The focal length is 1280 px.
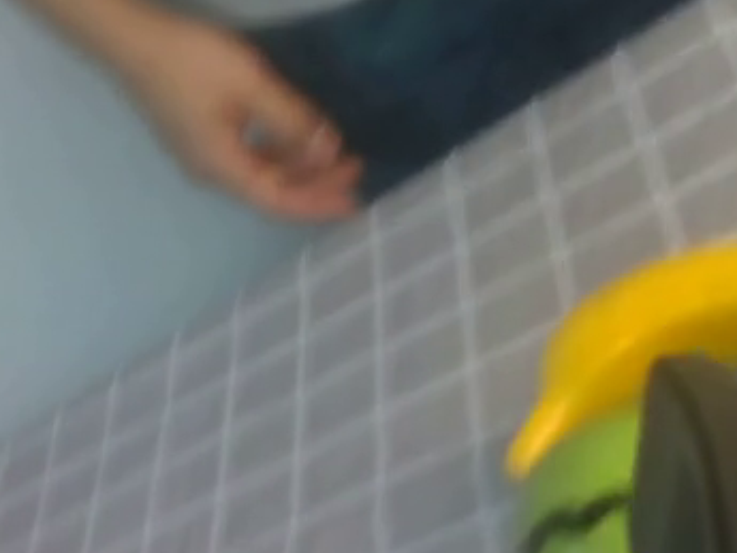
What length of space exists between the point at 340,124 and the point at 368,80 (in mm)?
32

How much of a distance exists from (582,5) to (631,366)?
0.945 ft

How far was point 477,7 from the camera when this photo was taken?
677 mm

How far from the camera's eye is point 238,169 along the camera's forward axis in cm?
67.0

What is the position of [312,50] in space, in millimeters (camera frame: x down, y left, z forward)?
(-123, 30, 693)

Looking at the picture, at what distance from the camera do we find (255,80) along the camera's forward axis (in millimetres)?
660

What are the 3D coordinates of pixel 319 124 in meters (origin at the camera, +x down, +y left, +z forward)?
(-0.081, 0.026, 0.687)

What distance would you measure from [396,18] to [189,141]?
0.423ft

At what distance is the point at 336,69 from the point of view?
70.1cm

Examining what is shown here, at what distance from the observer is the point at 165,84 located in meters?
0.65

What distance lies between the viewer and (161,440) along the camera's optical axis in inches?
25.09

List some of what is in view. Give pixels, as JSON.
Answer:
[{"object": "banana", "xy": [735, 295]}]

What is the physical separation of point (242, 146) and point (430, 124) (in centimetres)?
11.8

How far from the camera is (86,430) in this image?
686 millimetres

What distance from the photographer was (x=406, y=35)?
69.0cm
